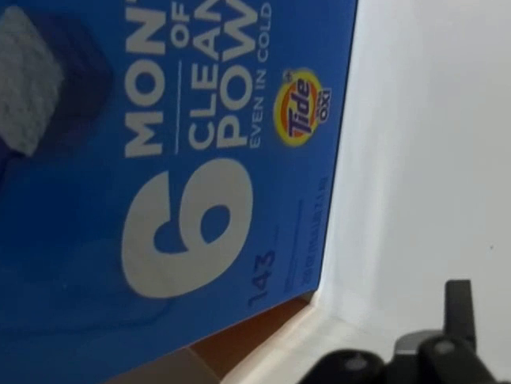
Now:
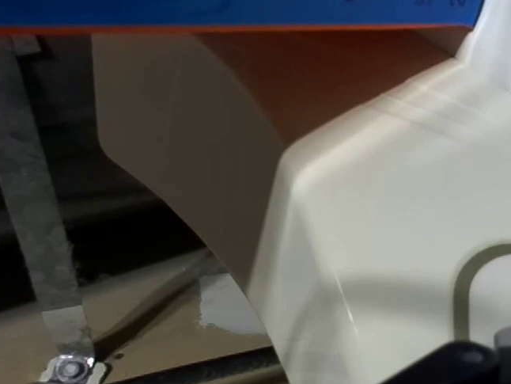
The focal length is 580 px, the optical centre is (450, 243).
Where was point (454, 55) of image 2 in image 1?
[309, 303]
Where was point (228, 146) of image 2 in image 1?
[180, 379]
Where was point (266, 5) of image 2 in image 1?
[212, 326]
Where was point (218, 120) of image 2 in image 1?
[173, 365]
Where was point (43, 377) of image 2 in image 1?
out of view
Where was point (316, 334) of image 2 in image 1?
out of view
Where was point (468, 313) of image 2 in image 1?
out of view
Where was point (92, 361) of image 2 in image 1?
out of view
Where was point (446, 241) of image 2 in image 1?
out of view
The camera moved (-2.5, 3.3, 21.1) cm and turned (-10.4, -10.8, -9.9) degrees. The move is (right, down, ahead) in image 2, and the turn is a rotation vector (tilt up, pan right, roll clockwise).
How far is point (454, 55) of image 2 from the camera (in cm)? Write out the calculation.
In image 1: (309, 303)
Lens distortion: small
Without the rotation = (309, 303) rotated by (10.4, 10.8, 9.9) degrees = (422, 182)
Shift in y = 182 − 55 = 127 px
Pixels from centre = 182 − 243 = -61 px
Depth = (focal length × move down − pixels from centre × move ahead) ÷ shift = (580 × 3.3 − (-61) × 21.1) ÷ 127 = (1914 − (-1287.1)) ÷ 127 = 3201.1 ÷ 127 = 25.2 cm
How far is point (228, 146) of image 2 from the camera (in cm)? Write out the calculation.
In image 1: (180, 379)
Lens distortion: small
Without the rotation = (180, 379) rotated by (10.4, 10.8, 9.9) degrees = (298, 231)
Shift in y = 231 − 146 = 85 px
Pixels from centre = 231 − 243 = -12 px
Depth = (focal length × move down − pixels from centre × move ahead) ÷ shift = (580 × 3.3 − (-12) × 21.1) ÷ 85 = (1914 − (-253.2)) ÷ 85 = 2167.2 ÷ 85 = 25.5 cm
